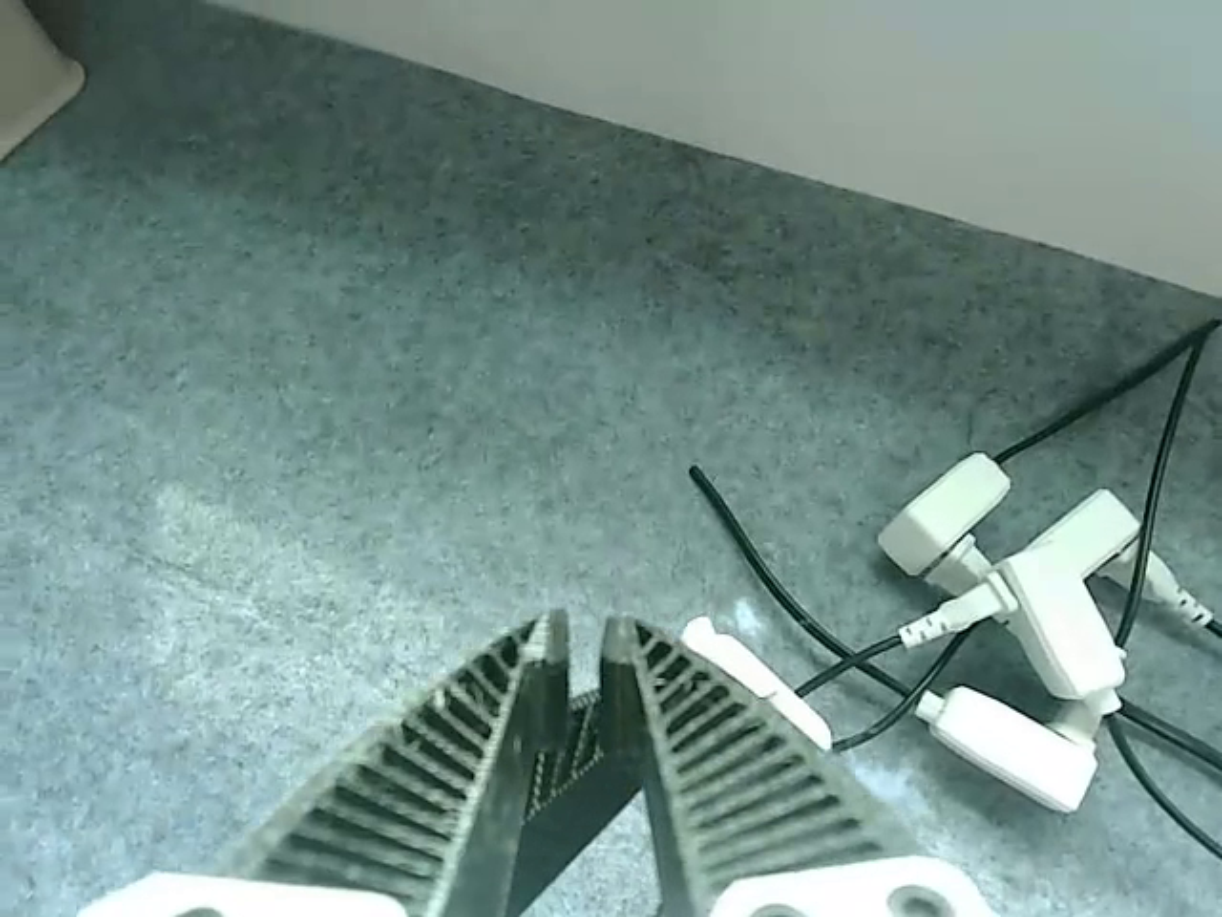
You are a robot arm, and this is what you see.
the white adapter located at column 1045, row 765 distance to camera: 28 centimetres.
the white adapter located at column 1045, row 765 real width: 2 centimetres.
